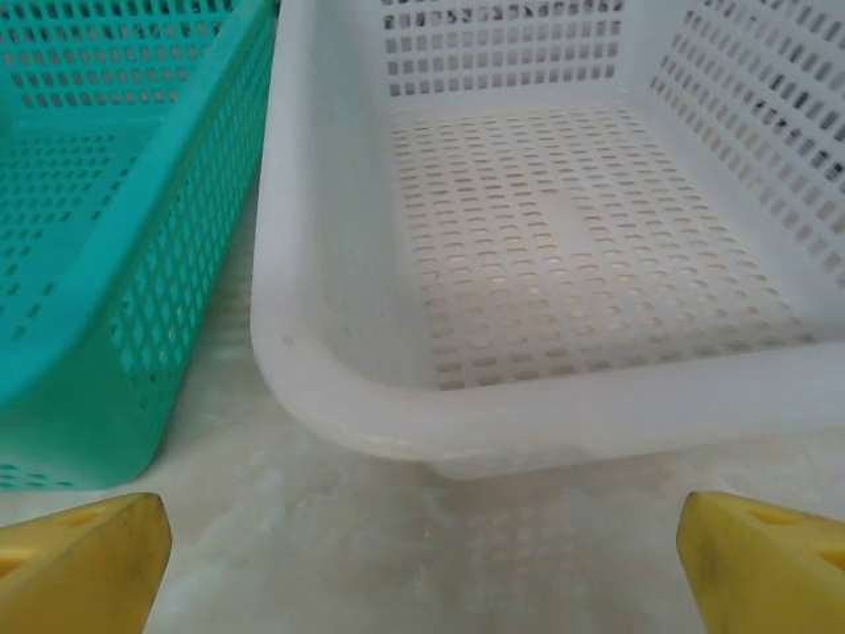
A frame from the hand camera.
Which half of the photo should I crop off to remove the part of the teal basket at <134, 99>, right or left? left
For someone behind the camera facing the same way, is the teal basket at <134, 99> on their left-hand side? yes
